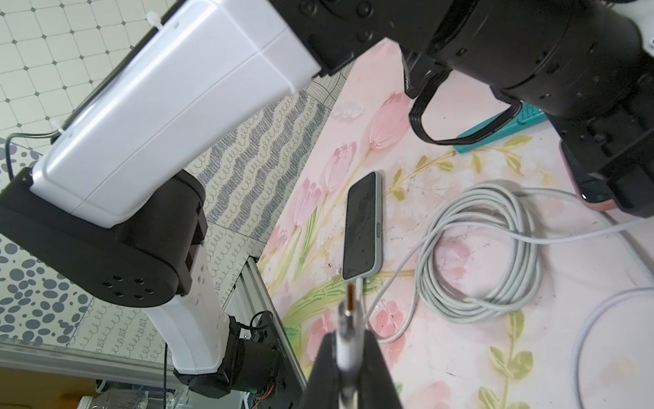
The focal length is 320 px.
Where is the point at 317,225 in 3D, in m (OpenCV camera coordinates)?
(-0.016, 0.033, 0.598)

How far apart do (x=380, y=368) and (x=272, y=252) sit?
0.66 meters

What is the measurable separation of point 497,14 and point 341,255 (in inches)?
16.12

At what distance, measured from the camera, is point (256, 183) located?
77.5 centimetres

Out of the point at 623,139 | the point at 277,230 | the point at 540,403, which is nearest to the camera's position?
the point at 623,139

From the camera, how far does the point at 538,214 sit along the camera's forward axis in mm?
284

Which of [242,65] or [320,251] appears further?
[320,251]

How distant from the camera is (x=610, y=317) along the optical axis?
22.2 centimetres

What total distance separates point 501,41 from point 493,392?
257 millimetres

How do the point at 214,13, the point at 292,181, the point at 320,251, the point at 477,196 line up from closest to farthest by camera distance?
the point at 214,13 < the point at 477,196 < the point at 320,251 < the point at 292,181

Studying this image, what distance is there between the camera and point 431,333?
13.25 inches

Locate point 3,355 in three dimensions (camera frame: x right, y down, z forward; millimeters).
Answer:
(-597, 254, 663)

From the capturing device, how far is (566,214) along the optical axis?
10.43 inches

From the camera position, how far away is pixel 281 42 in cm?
13.6

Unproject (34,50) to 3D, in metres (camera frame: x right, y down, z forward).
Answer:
(-0.501, -0.249, 0.556)

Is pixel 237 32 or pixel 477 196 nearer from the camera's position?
pixel 237 32

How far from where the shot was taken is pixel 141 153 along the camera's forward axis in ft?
0.61

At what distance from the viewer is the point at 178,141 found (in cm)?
18.1

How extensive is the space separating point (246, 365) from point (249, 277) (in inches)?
11.41

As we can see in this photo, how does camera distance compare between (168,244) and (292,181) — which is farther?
(292,181)

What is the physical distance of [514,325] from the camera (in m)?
0.27

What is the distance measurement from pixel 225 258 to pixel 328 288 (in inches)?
15.01
